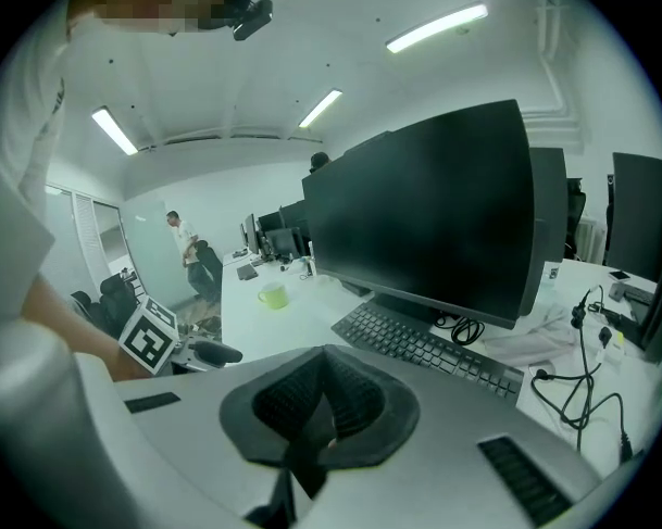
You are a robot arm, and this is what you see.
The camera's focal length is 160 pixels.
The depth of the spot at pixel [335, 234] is 17 inches.
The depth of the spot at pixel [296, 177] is 150 inches.
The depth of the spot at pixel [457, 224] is 8 inches.
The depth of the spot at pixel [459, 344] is 11 inches.
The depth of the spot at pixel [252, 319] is 23 inches.
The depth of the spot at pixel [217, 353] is 10 inches.
